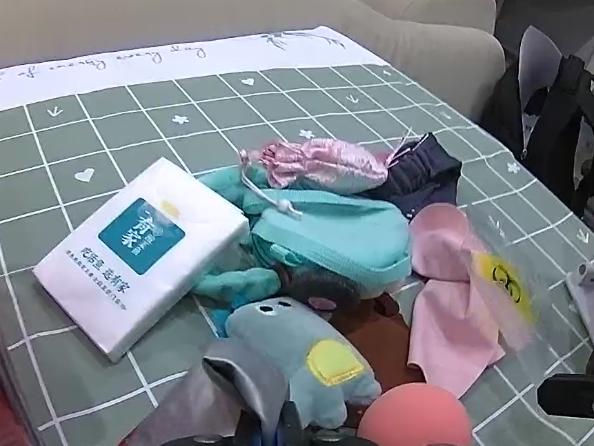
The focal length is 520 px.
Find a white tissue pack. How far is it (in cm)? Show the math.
Location: (146, 247)
Edge pixels: (71, 318), (205, 186)
Apparent span = √((205 − 71)² + (318 − 186)²) = 188 px
True span ≈ 9.8 cm
Depth = focal length × true span / apparent span = 520 × 9.8 / 188 = 27.1 cm
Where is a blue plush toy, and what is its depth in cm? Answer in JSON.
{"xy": [323, 366], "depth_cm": 21.6}
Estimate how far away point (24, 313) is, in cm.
24.9
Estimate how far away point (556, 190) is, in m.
0.918
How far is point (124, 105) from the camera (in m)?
0.401
